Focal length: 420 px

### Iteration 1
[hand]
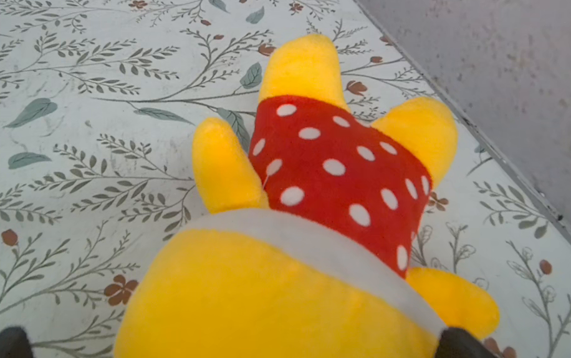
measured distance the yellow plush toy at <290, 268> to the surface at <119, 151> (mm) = 180
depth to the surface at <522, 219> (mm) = 270
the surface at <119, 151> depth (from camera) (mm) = 255

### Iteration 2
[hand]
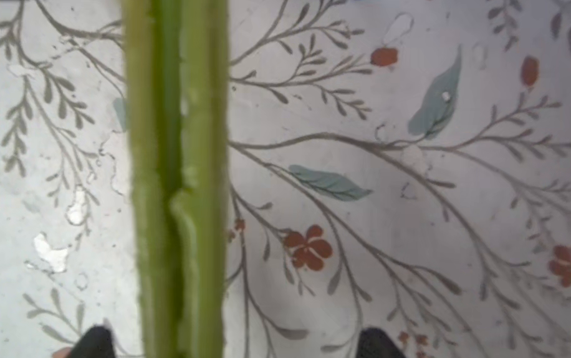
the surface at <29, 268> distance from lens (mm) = 144

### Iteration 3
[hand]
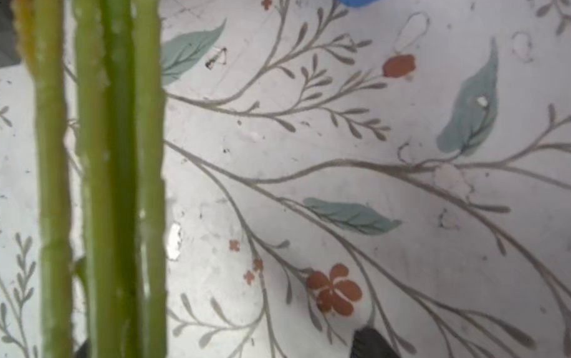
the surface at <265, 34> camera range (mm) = 136
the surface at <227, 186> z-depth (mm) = 143

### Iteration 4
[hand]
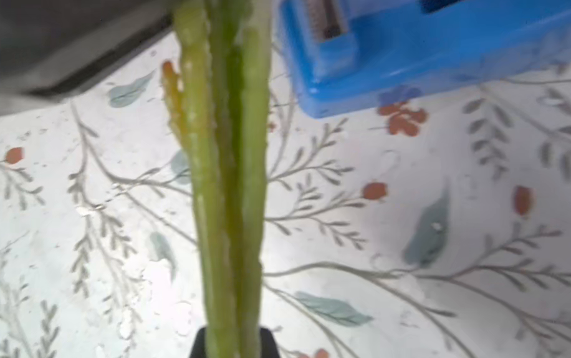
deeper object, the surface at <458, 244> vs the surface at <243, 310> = surface at <458, 244>

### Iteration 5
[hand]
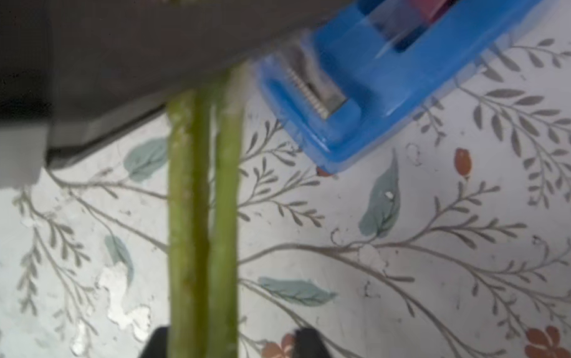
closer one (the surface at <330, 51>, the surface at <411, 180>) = surface at <330, 51>
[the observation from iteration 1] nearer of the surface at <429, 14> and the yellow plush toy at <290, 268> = yellow plush toy at <290, 268>
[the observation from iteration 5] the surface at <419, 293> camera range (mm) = 165
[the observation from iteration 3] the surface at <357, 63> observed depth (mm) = 132
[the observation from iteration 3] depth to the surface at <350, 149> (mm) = 134
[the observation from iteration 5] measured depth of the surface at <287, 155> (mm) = 171
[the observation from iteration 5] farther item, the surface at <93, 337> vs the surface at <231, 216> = surface at <93, 337>
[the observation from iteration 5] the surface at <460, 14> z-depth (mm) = 129
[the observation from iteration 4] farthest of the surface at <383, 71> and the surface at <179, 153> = surface at <179, 153>
